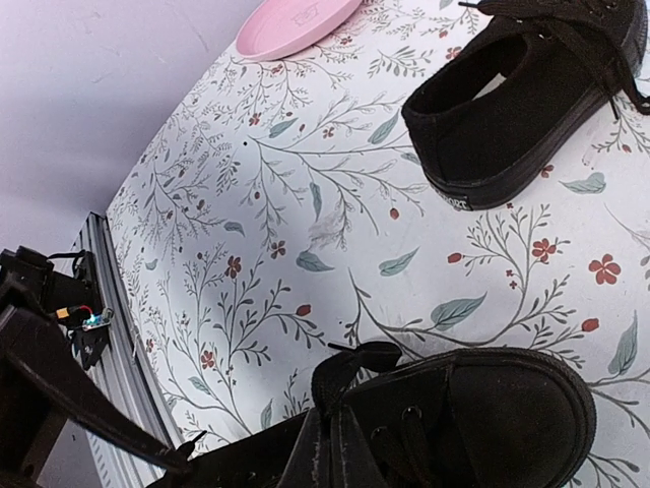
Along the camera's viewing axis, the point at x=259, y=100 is 35cm out.
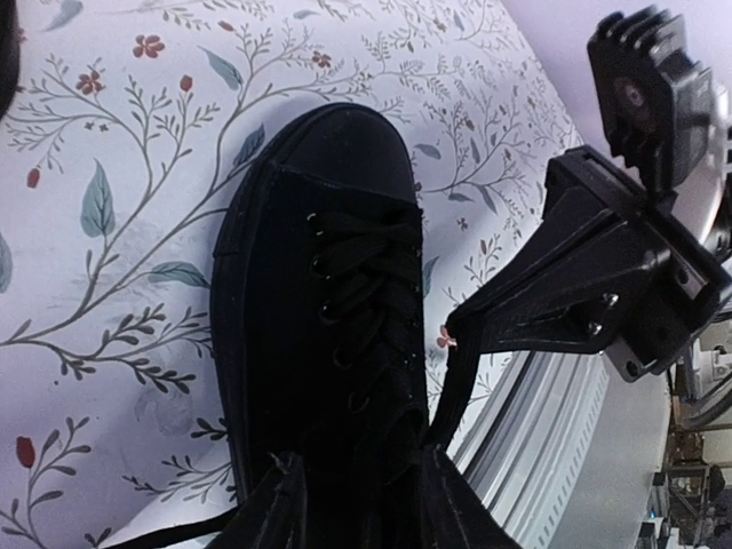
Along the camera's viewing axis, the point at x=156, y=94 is 15cm out.
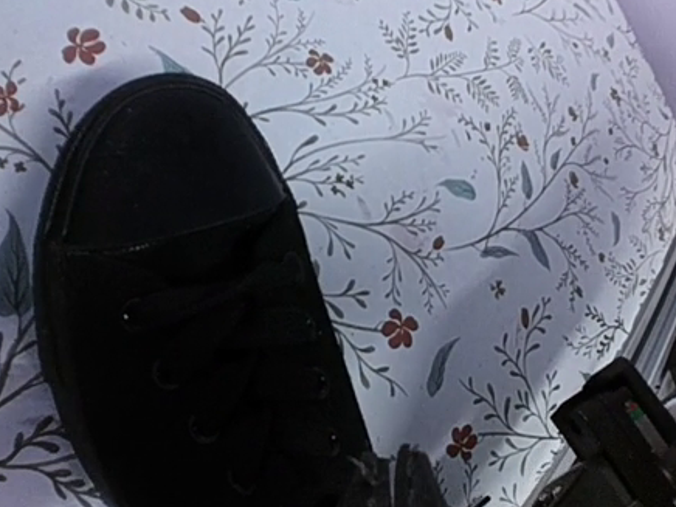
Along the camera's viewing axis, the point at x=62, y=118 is 16cm out.
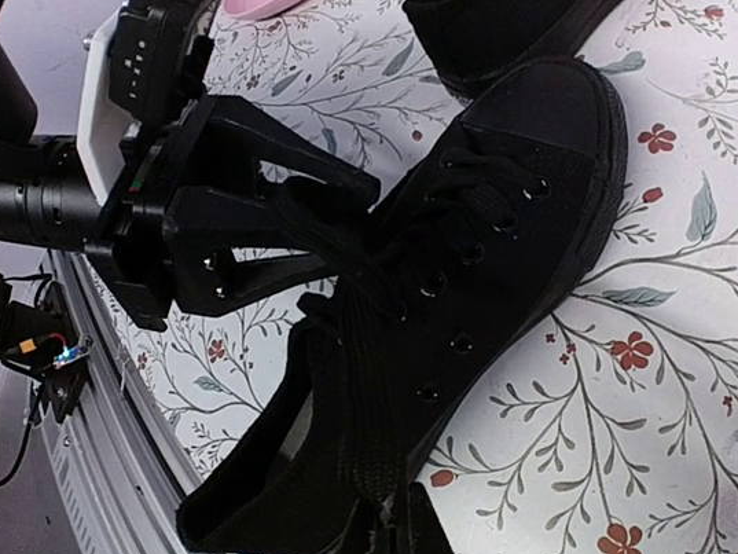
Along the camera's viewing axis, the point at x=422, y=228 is 17cm out.
